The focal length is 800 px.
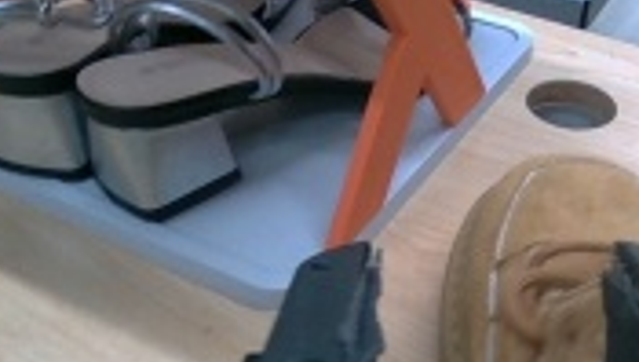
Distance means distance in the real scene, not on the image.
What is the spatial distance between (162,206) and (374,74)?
12.9 cm

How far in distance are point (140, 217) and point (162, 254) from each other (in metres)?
0.021

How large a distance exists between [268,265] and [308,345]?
0.803ft

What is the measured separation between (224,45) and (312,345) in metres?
0.300

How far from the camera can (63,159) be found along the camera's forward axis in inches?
14.50

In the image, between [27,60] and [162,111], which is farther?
[27,60]

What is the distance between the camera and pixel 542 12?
1795 millimetres

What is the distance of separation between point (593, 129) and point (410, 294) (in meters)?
0.157

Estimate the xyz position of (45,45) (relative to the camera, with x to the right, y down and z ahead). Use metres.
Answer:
(-0.114, -0.056, 0.363)

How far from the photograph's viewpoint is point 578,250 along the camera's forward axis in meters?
0.223

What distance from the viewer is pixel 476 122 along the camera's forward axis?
0.417 metres

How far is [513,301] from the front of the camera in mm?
210

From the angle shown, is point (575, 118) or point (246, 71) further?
point (575, 118)

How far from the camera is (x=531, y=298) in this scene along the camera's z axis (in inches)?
8.27

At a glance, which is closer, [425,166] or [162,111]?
[162,111]

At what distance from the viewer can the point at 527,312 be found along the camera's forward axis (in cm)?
20.4

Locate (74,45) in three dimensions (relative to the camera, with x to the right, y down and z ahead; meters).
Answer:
(-0.103, -0.057, 0.366)

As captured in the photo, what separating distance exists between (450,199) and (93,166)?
6.28 inches

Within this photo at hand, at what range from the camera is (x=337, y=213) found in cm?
32.4

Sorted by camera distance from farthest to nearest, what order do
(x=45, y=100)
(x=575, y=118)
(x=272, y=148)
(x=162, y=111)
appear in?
(x=575, y=118) → (x=272, y=148) → (x=45, y=100) → (x=162, y=111)

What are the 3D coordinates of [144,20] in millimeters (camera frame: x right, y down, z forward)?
(-74, -69, 366)

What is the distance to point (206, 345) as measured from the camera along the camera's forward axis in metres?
0.307

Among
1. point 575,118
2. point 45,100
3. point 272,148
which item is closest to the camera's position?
point 45,100
